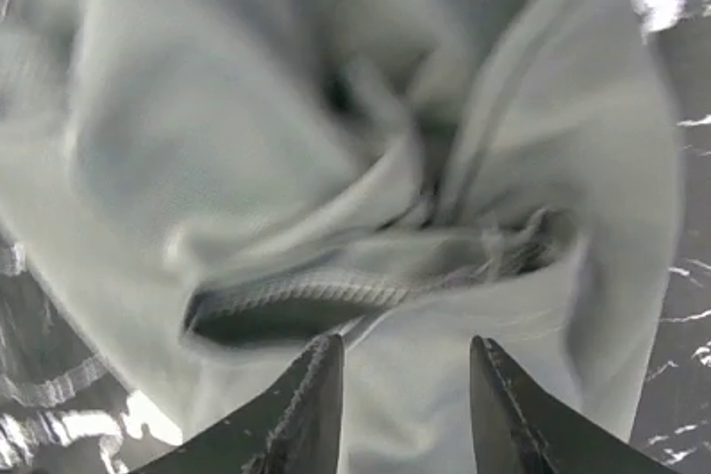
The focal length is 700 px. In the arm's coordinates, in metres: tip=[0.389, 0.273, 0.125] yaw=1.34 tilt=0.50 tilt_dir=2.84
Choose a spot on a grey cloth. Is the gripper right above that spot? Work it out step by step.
Grey cloth: pixel (311, 77)
Going straight down, the gripper lands at: (398, 258)
Offset right in the picture ≈ -0.023 m
Offset up in the picture ≈ 0.049 m
Picture right, in the arm's axes = (cos(yaw), sin(yaw)) = (cos(1.34), sin(1.34)) = (0.229, 0.973)
Picture up, in the arm's axes = (-sin(yaw), cos(yaw)) = (-0.973, 0.229)
Move = offset right × picture right + offset up × picture up = -0.023 × (0.229, 0.973) + 0.049 × (-0.973, 0.229) = (-0.053, -0.011) m
New position = tip + move = (0.389, 0.273) + (-0.053, -0.011) = (0.336, 0.262) m
Length of the move = √((-0.053)² + (-0.011)²) = 0.054 m
Lined up (within 0.02 m)? 0.054 ≥ 0.02, so no
